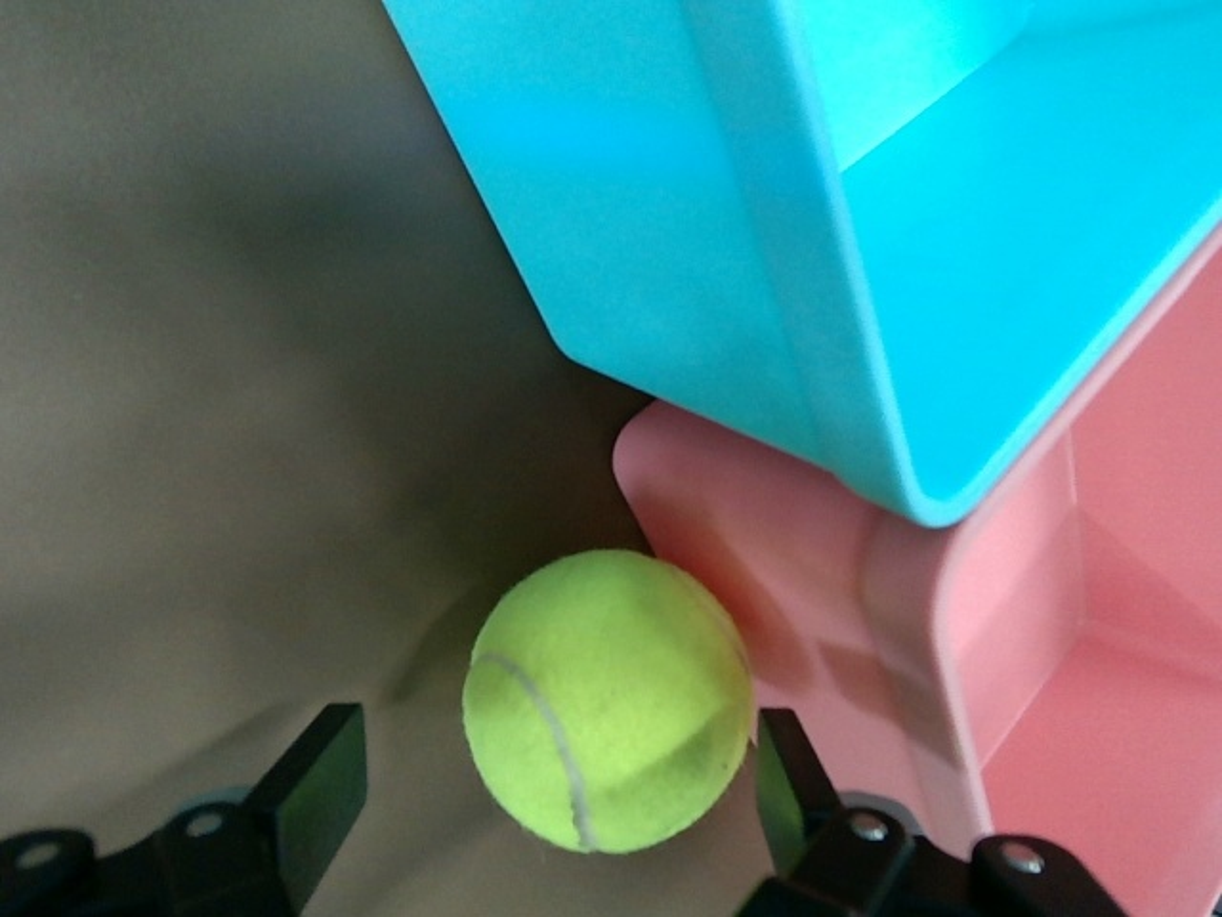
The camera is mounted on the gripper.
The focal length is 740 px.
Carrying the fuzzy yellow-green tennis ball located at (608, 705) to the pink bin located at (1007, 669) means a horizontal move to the right in the frame.
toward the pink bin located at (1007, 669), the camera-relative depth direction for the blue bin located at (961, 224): farther
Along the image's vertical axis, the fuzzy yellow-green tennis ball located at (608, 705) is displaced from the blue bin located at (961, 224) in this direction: down.
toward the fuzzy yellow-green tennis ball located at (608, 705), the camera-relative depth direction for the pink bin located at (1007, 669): closer
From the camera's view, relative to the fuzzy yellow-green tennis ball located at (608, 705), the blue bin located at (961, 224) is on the right.
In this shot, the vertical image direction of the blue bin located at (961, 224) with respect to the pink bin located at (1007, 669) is up.
